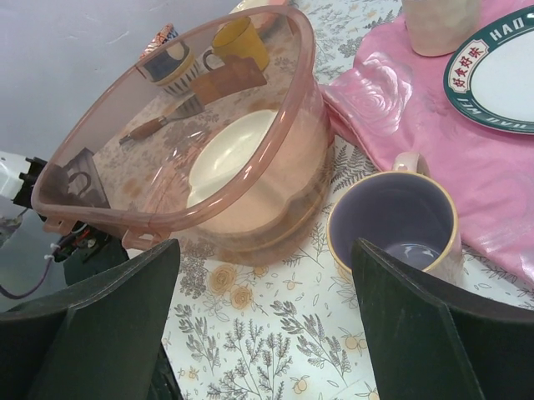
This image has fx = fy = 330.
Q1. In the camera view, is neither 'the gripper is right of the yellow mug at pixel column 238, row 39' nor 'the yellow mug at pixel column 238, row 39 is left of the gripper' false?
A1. yes

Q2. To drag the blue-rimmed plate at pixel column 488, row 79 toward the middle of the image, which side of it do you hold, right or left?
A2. left

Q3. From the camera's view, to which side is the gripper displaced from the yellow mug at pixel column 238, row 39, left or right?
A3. right

